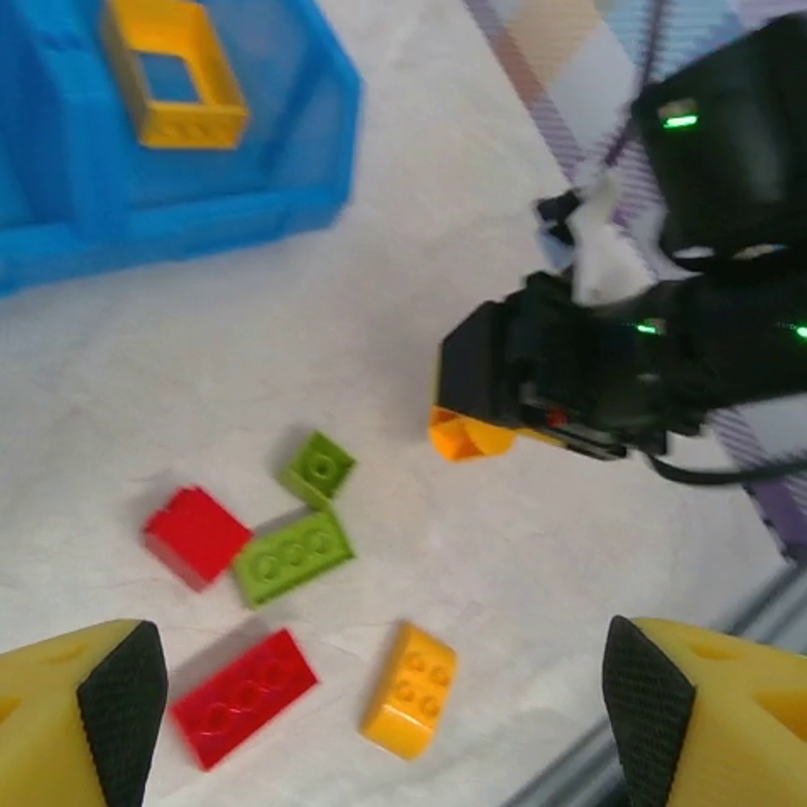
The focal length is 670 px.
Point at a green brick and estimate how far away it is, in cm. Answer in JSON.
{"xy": [289, 557], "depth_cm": 35.1}
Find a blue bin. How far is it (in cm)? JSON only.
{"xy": [10, 181], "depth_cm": 36.6}
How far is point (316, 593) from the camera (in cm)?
35.7
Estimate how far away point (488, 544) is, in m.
0.420
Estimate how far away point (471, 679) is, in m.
0.378
